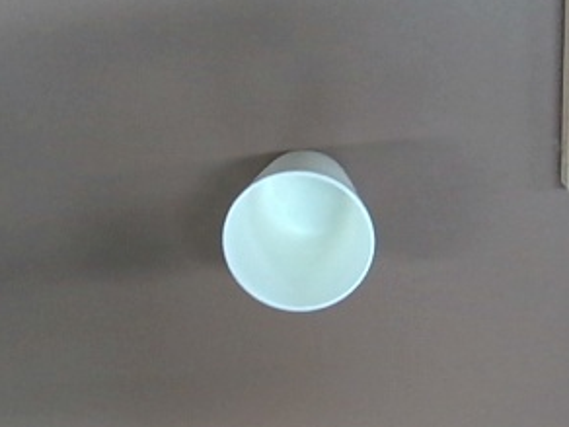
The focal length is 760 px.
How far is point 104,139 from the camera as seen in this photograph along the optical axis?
0.457 metres

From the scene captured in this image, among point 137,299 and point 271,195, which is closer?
point 271,195

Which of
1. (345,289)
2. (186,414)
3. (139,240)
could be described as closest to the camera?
(345,289)

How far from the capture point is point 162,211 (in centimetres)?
46.9

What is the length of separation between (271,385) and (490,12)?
0.269 metres

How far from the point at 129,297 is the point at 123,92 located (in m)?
0.133

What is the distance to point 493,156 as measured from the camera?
44.5cm

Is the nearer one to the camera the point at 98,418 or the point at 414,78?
the point at 414,78

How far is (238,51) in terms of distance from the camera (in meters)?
0.435

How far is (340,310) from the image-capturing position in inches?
19.04

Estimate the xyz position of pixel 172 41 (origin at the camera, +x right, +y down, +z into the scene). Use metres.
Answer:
(-0.064, -0.097, 0.436)

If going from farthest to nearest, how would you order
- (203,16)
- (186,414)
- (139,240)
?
(186,414)
(139,240)
(203,16)

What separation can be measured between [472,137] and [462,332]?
0.127m

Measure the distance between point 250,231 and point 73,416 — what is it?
0.215 m

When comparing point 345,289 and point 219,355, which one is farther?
point 219,355

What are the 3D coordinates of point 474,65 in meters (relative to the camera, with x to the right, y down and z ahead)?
(0.106, -0.082, 0.429)

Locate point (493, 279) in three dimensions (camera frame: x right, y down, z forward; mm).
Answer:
(131, 42, 470)

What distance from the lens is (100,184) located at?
46.6 centimetres

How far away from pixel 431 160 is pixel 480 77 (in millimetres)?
54

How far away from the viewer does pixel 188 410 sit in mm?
516

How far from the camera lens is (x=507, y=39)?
0.424 metres

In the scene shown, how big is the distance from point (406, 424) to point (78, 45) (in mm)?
321

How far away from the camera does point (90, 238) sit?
478 mm
